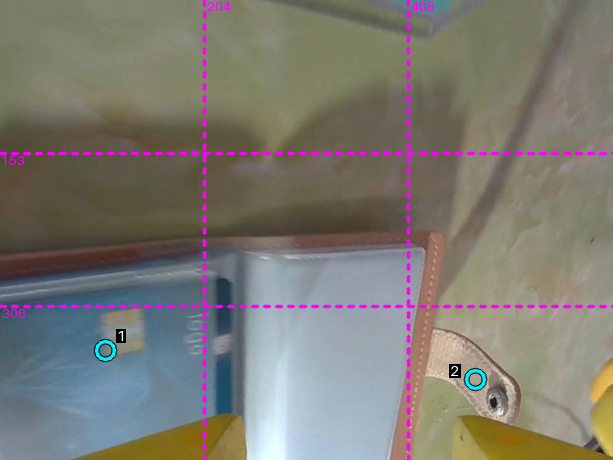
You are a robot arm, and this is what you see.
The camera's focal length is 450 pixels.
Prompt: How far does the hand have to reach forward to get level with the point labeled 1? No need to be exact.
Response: 1 cm

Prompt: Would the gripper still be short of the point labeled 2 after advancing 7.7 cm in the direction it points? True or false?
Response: false

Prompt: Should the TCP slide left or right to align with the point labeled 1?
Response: left

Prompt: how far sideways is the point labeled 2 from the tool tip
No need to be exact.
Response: right: 5 cm

